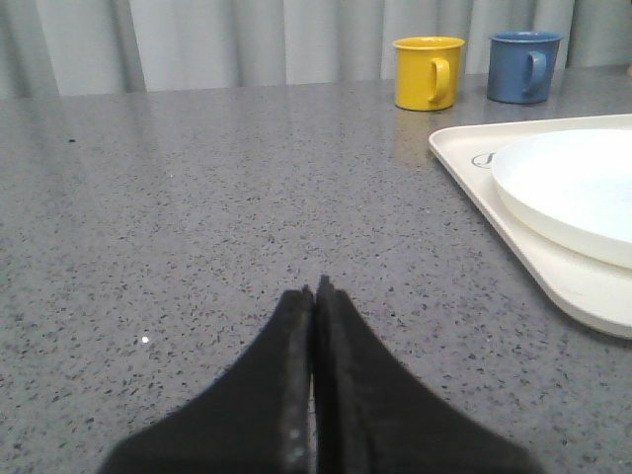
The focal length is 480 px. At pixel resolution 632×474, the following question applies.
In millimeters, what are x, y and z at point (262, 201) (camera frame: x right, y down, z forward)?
(-40, -10, 350)

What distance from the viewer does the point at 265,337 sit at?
95 millimetres

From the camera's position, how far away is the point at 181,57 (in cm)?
68.0

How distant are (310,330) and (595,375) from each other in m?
0.144

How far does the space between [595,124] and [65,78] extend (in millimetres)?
653

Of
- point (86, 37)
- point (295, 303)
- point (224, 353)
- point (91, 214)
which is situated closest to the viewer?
point (295, 303)

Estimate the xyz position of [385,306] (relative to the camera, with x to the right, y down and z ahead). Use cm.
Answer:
(3.3, 4.5, 23.6)

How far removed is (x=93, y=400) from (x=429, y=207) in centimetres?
22.7

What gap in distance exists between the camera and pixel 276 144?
46.5cm

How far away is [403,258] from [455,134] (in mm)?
204

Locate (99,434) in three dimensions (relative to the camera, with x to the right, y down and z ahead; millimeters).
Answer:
(-80, 80, 179)

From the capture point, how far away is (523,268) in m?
0.259

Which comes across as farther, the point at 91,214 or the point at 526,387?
the point at 91,214

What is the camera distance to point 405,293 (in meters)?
0.244

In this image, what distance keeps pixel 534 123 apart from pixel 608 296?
0.807 ft

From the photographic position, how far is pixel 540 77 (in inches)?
20.42

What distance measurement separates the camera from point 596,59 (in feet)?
2.360

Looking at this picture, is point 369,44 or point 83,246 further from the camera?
point 369,44

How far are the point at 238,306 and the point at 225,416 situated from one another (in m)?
0.179

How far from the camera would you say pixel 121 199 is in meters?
0.367

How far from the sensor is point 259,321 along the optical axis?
0.232 m

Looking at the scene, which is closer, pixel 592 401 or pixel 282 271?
pixel 592 401

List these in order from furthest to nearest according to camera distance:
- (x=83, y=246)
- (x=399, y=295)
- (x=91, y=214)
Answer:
1. (x=91, y=214)
2. (x=83, y=246)
3. (x=399, y=295)
